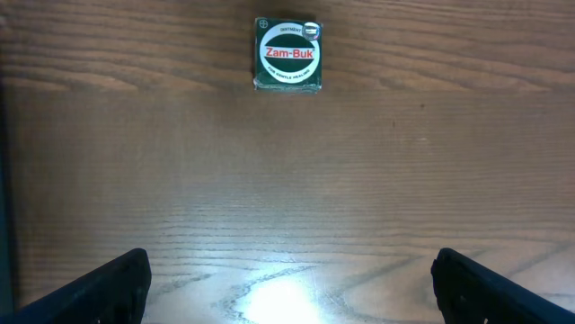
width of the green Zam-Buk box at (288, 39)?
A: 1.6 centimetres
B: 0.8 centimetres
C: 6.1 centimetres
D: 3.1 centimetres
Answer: C: 6.1 centimetres
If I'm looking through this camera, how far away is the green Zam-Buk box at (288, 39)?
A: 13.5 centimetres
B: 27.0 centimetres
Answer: B: 27.0 centimetres
